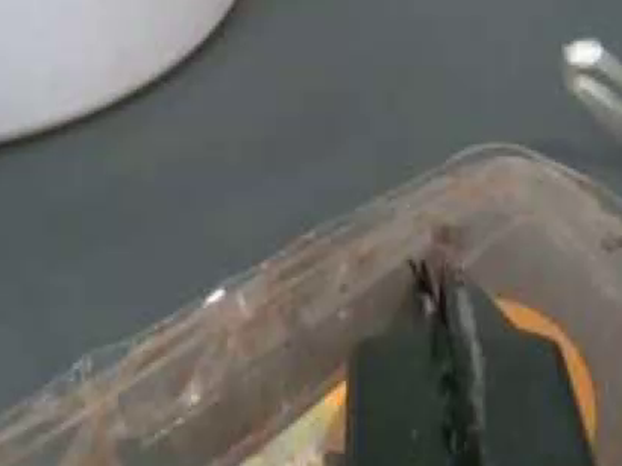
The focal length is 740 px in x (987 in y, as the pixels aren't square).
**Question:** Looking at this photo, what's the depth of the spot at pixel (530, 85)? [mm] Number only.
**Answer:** 243

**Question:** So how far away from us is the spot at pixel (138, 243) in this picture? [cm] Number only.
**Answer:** 21

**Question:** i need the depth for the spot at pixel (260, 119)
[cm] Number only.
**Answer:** 24

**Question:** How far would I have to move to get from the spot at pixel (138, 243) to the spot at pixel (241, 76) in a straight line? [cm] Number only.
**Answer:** 7

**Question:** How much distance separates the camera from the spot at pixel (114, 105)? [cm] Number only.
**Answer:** 25

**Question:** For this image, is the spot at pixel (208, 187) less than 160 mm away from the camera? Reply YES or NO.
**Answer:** NO

